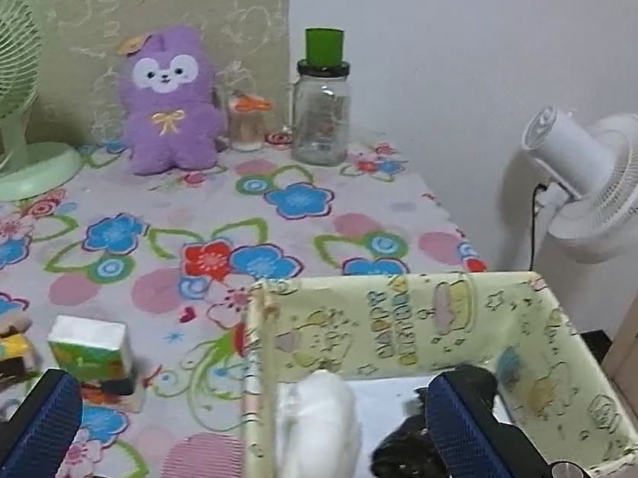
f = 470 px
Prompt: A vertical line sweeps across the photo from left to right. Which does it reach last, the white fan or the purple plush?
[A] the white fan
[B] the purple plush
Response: [A] the white fan

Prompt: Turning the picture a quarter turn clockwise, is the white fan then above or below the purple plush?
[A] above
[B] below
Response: [B] below

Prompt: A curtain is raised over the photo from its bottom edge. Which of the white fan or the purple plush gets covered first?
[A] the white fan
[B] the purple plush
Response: [A] the white fan

